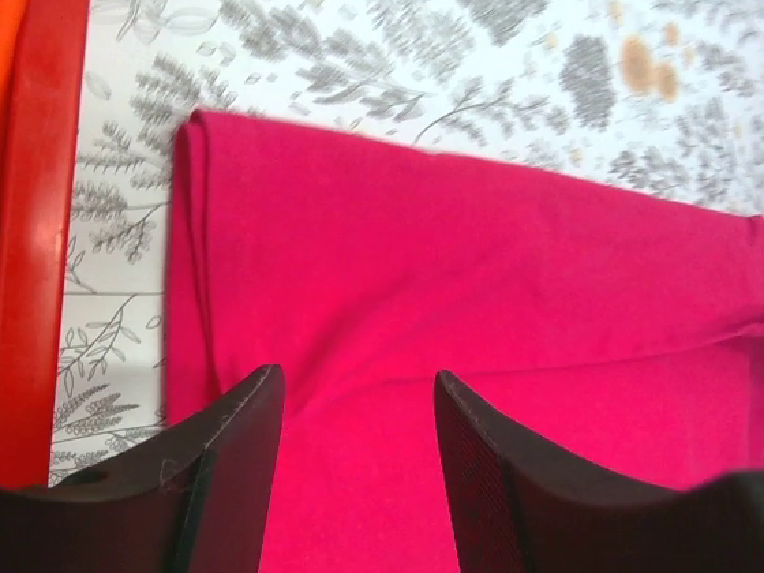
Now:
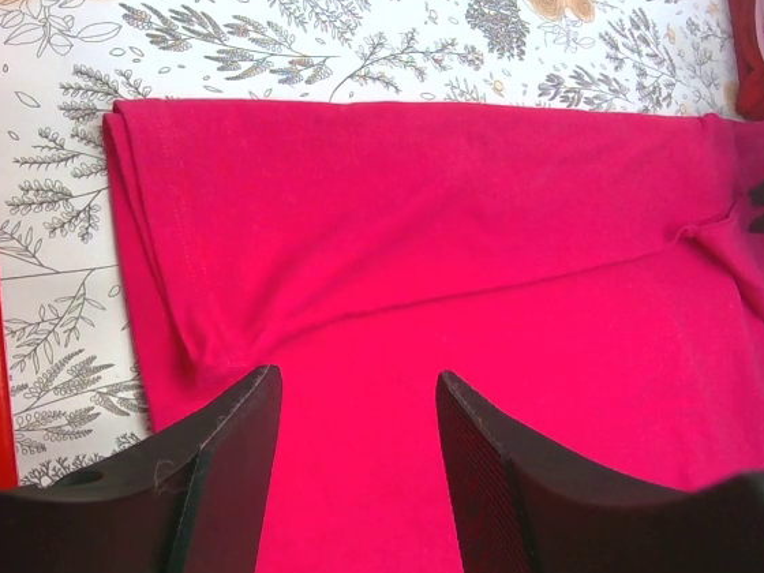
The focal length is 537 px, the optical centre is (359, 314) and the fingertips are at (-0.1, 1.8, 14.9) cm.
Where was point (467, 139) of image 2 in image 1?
[539, 209]
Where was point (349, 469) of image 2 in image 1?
[360, 546]
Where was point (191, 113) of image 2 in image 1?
[278, 139]
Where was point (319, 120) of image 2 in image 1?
[405, 168]
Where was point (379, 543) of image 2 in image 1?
out of view
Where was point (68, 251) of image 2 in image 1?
[111, 271]
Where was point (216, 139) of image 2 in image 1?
[297, 172]
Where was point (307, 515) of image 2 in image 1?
out of view
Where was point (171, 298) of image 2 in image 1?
[215, 340]
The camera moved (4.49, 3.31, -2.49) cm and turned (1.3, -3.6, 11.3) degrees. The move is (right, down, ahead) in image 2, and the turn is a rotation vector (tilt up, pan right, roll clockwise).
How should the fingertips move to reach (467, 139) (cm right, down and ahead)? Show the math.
Match in image 1: (539, 209)
Lens distortion: small
Without the rotation = (539, 209) rotated by (-1.3, 3.6, -11.3) degrees = (553, 182)
Disparity in x = 553 - 467 = 86 px
Pixels from centre = 553 - 359 = 194 px
Depth = (focal length × move right - pixels from centre × move ahead) / disparity = (537 × 4.49 - 194 × (-2.49)) / 86 = (2411.13 - (-483.06)) / 86 = 2894.19 / 86 = 33.7 cm
Right of the camera = (x - centre x) × depth / focal length = (467 - 359) × 33.7 / 537 = 6.8 cm
Down from the camera = (y - centre y) × depth / focal length = (139 - 314) × 33.7 / 537 = -11.0 cm
Offset = (right, down, depth) - fingertips = (6.8, -11.0, 33.7) - (-0.1, 1.8, 14.9) = (6.9, -12.8, 18.8) cm
Between the fingers? no
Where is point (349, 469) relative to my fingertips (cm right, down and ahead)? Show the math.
Match in image 1: (360, 546)
Lens distortion: small
Without the rotation = (360, 546) rotated by (-1.3, 3.6, -11.3) degrees = (441, 554)
Disparity in x = 441 - 349 = 92 px
Pixels from centre = 441 - 359 = 82 px
Depth = (focal length × move right - pixels from centre × move ahead) / disparity = (537 × 4.49 - 82 × (-2.49)) / 92 = (2411.13 - (-204.18)) / 92 = 2615.31 / 92 = 28.4 cm
Right of the camera = (x - centre x) × depth / focal length = (349 - 359) × 28.4 / 537 = -0.5 cm
Down from the camera = (y - centre y) × depth / focal length = (469 - 314) × 28.4 / 537 = 8.2 cm
Offset = (right, down, depth) - fingertips = (-0.5, 8.2, 28.4) - (-0.1, 1.8, 14.9) = (-0.4, 6.4, 13.5) cm
Between the fingers? no
